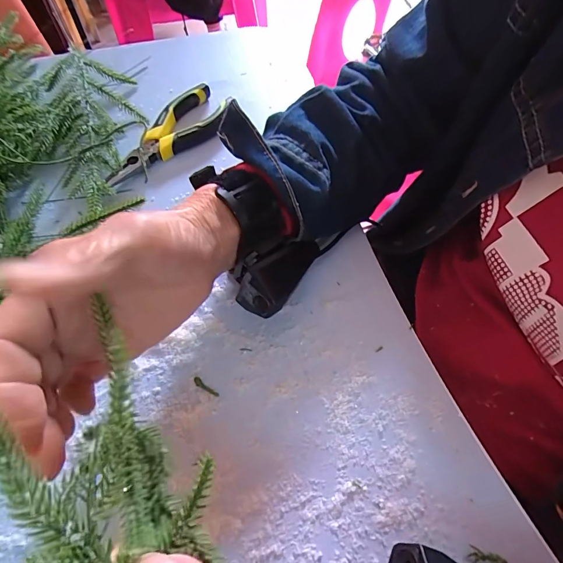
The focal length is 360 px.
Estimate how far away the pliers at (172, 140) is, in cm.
34.1
